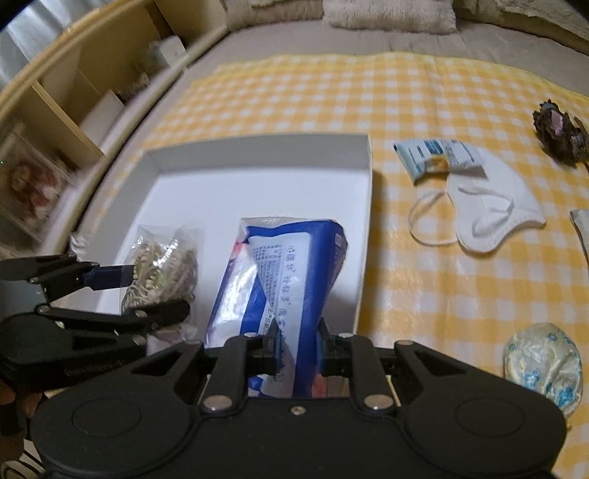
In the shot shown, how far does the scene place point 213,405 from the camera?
0.173 feet

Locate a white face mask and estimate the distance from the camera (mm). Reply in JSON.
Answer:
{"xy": [485, 206], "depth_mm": 224}

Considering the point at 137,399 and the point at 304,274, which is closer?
the point at 137,399

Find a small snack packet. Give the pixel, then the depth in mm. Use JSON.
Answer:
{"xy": [434, 156], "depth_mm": 252}

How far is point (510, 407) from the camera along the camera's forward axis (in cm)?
4.3

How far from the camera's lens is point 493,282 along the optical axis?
0.650ft

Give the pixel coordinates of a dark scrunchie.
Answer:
[558,129]

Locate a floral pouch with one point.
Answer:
(545,365)

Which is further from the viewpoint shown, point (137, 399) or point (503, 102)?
point (503, 102)

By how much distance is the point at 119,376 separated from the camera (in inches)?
2.25

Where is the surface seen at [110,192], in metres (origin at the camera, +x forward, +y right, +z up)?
(0.389, -0.336, 0.112)

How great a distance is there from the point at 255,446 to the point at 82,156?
63.4 cm

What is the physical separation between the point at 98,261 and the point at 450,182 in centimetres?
42.5

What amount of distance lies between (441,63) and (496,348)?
18.99 inches

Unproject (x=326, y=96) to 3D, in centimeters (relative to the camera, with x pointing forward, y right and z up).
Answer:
(38.3, 4.1, 25.3)

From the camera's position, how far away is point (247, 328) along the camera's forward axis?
0.13 m

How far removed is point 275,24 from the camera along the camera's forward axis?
25.23 inches

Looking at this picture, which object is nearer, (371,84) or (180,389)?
(180,389)

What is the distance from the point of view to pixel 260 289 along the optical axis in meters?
0.14

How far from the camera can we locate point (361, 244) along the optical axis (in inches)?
9.94

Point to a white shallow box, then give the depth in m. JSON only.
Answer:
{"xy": [257, 147], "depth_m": 0.302}

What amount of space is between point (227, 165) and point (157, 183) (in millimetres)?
123
